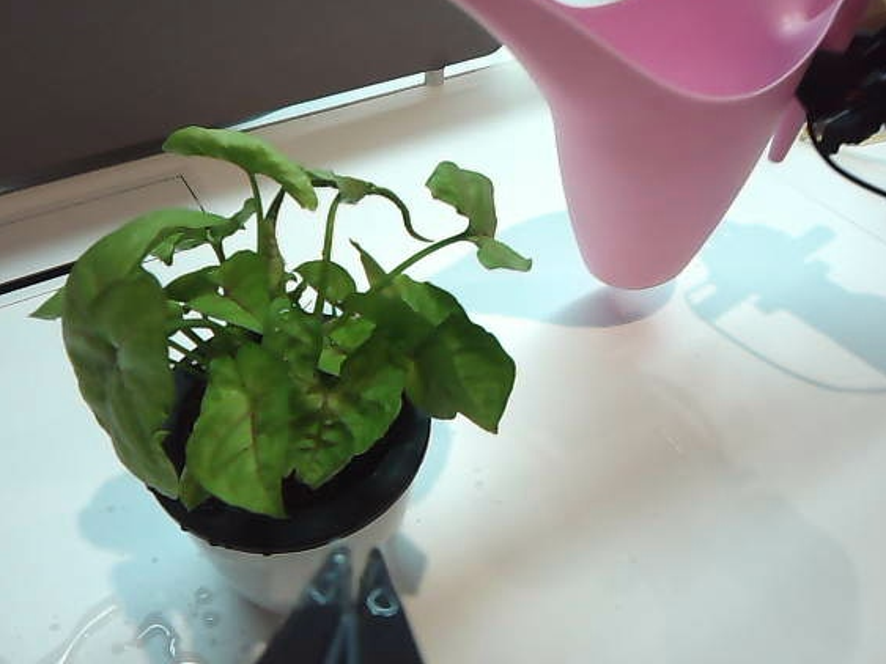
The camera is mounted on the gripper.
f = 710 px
how much distance between gripper fingers and the potted plant @ (304, 365)
Report lengths in cm. 16.5
Need the left-right offset of the can @ (682, 114) wrt the fingertips. Report lengths in cm. Positive means right. 13.6
Compute the distance along the gripper's forward axis from the finger tips to the can @ (682, 114). Report lengths in cm. 29.8
